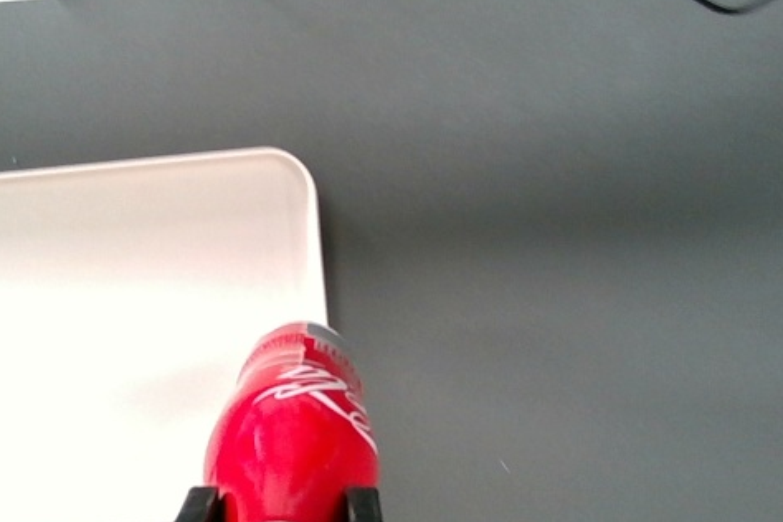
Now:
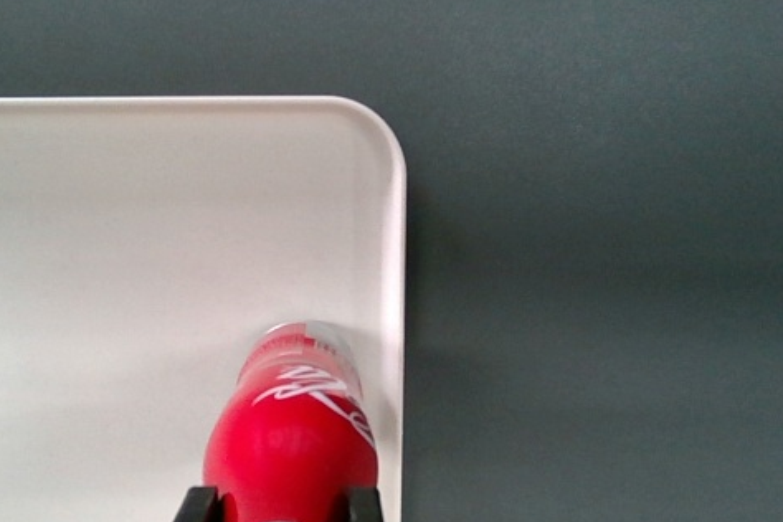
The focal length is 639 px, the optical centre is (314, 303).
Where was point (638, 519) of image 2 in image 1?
[496, 409]
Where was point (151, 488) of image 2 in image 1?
[172, 405]
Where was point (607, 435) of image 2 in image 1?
[467, 352]
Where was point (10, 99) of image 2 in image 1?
[74, 167]
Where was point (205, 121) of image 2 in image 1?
[191, 171]
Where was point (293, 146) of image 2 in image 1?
[246, 181]
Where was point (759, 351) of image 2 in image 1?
[563, 289]
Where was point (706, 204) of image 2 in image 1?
[514, 195]
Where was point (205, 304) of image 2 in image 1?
[199, 283]
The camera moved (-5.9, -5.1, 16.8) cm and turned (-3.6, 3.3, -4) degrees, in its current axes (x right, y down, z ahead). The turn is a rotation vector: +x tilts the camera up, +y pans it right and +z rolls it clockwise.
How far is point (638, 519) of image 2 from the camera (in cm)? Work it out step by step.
Match in image 1: (496, 409)
Lens distortion: small
With the camera's turn undone = (496, 409) rotated by (3.6, -3.3, 4) degrees = (449, 378)
Shift in x = 449 - 638 = -189 px
Pixels from centre = 449 - 314 = 135 px
Depth = (focal length * move right - pixels from centre * move ahead) / shift = (639 * (-5.9) - 135 * 16.8) / (-189) = (-3770.1 - 2268) / (-189) = -6038.1 / (-189) = 31.9 cm
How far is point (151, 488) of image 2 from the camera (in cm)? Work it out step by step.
Match in image 1: (172, 405)
Lens distortion: small
With the camera's turn undone = (172, 405) rotated by (3.6, -3.3, 4) degrees = (129, 354)
Shift in y = 354 - 488 = -134 px
Pixels from centre = 354 - 303 = 51 px
Depth = (focal length * move down - pixels from centre * move ahead) / shift = (639 * (-5.1) - 51 * 16.8) / (-134) = (-3258.9 - 856.8) / (-134) = -4115.7 / (-134) = 30.7 cm
